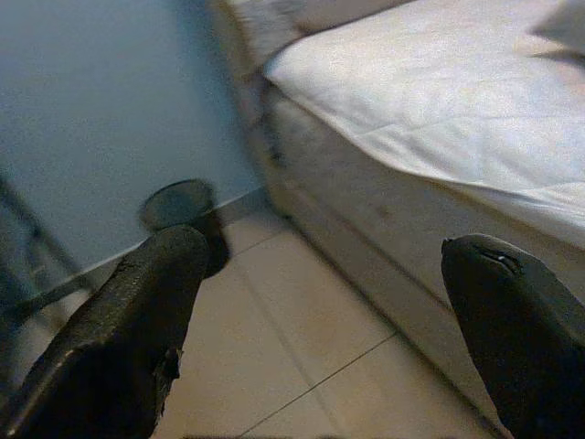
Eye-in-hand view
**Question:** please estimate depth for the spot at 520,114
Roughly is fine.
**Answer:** 48 cm

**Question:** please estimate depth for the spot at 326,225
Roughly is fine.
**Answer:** 98 cm

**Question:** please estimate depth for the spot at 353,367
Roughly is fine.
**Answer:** 86 cm

